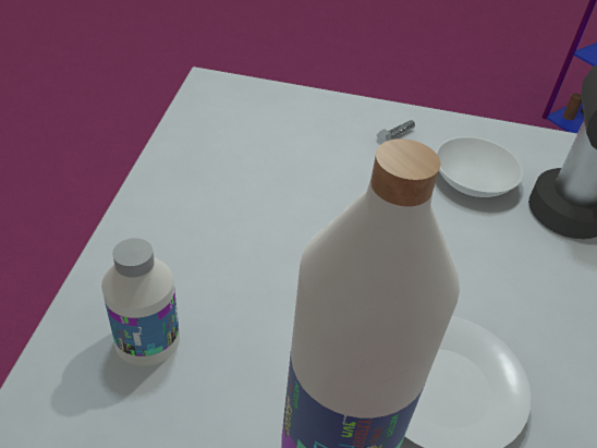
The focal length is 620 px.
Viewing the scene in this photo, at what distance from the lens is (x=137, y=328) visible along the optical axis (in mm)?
515

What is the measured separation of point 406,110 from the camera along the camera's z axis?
88.2 centimetres

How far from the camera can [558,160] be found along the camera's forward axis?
82.3 centimetres

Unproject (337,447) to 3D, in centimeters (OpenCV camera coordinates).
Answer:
(2.4, 14.0, 38.5)

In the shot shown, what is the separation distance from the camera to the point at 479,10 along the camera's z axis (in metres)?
2.653

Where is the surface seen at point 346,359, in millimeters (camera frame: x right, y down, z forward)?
(25, 71, 321)

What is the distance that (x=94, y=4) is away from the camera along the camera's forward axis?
93.71 inches

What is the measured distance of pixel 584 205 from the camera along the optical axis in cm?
69.8

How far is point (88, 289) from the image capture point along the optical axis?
2.003 feet

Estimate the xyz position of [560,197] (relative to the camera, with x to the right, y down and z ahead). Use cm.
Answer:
(30.7, -3.1, 71.0)

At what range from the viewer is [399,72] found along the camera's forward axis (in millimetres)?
2214

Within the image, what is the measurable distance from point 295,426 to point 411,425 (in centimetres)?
14.7

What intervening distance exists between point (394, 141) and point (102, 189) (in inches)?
57.88

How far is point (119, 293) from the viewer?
0.496 m
